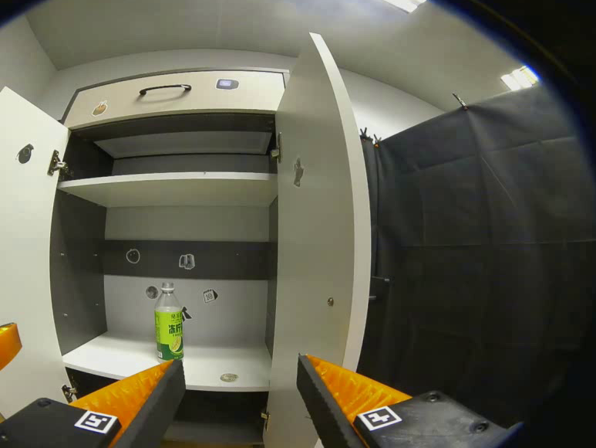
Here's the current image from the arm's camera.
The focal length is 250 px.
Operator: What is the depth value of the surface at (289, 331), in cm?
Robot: ~31.8 cm
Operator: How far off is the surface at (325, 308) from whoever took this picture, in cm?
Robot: ~21.4 cm
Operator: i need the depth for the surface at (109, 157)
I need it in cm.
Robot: ~57.5 cm
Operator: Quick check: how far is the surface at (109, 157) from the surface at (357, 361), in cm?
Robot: ~82.2 cm
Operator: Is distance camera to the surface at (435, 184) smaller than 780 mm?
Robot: no
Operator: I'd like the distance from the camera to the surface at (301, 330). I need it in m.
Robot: ~0.272 m
